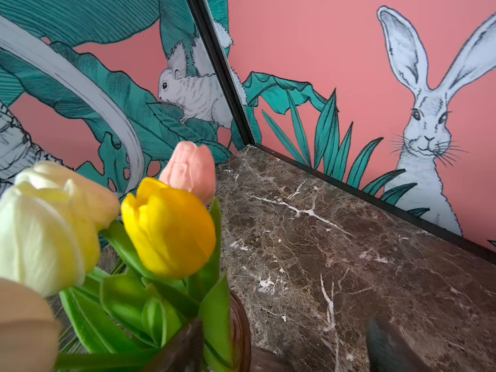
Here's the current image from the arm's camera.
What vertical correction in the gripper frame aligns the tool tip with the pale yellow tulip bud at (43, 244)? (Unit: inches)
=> For the arm to point straight at the pale yellow tulip bud at (43, 244), its up/down shift in the gripper's frame is 1.3in up.
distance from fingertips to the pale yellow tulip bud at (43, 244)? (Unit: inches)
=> About 3.8in from the pale yellow tulip bud at (43, 244).
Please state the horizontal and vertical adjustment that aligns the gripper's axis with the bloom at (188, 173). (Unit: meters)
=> The sideways and vertical offset from the gripper's axis to the bloom at (188, 173) is 0.061m to the left and 0.034m up.
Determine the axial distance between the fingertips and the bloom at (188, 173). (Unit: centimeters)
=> I'd say 7.4cm.
